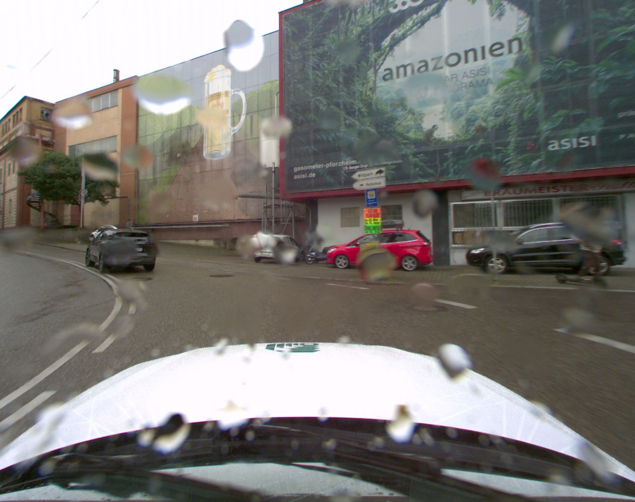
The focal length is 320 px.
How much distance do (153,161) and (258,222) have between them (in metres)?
14.2

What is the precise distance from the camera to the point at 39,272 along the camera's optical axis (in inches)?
419

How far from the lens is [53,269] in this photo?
11.3m

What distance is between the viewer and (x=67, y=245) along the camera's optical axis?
75.9 ft

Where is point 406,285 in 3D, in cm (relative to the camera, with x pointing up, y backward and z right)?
(-92, -937, 238)

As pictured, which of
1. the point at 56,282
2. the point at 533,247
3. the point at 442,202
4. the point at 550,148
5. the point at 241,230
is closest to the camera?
the point at 56,282

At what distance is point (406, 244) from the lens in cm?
1339

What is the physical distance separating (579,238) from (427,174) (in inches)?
233

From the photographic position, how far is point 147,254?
11036 mm

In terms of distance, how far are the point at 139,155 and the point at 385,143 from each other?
2840 cm

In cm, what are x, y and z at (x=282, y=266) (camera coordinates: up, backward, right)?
(-68, -1476, -167)

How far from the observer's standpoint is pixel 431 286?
9.31 meters

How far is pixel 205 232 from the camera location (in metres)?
28.8

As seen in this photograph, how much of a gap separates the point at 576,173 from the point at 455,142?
4.13 metres

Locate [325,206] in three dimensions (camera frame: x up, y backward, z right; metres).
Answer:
(2.33, -16.84, 0.32)

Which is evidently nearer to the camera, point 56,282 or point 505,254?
point 56,282

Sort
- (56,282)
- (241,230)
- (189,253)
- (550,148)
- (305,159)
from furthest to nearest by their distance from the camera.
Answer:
(241,230) > (189,253) > (305,159) > (550,148) > (56,282)

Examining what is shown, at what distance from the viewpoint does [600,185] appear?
12843 mm

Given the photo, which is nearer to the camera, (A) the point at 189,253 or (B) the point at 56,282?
(B) the point at 56,282

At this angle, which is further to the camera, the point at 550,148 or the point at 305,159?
the point at 305,159

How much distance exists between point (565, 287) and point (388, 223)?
6.35 meters

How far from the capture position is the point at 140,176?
32003 mm

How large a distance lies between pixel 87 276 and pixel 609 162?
59.2 feet
